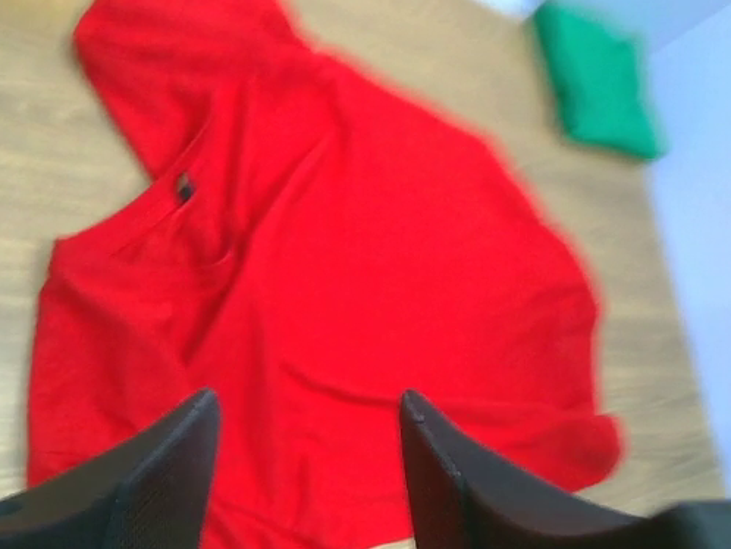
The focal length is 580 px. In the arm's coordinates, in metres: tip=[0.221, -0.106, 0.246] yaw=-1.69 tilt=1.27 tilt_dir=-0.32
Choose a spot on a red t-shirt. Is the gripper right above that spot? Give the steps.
Red t-shirt: pixel (328, 253)
Spot straight below the gripper: (104, 472)
Error right in the image ≈ 0.153 m
Error up in the image ≈ 0.182 m
Image right, in the arm's axes = (cos(yaw), sin(yaw)) = (cos(-1.69), sin(-1.69)) = (-0.119, -0.993)
Image up, in the arm's axes = (-sin(yaw), cos(yaw)) = (0.993, -0.119)
Move = error right · image right + error up · image up = 0.153 · (-0.119, -0.993) + 0.182 · (0.993, -0.119) = (0.163, -0.174) m
Goal = tip + move = (0.221, -0.106) + (0.163, -0.174) = (0.384, -0.280) m
Length of the move = √(0.163² + (-0.174)²) = 0.238 m
Lined up (within 0.02 m)? 0.238 ≥ 0.02, so no
